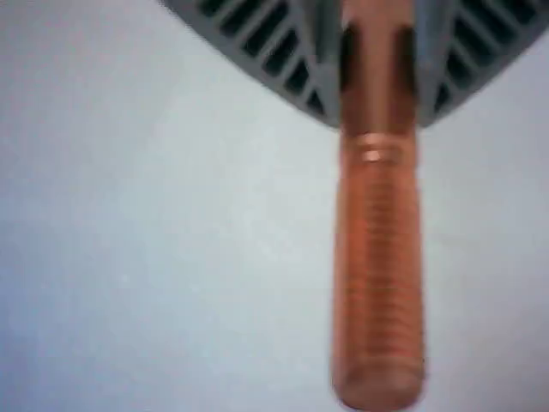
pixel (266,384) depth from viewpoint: 22.3 centimeters
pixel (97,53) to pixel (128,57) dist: 1.4 centimeters
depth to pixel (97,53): 16.6 centimeters
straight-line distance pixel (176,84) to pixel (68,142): 6.3 centimeters
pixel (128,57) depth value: 16.4 centimeters
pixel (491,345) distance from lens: 18.7 centimeters
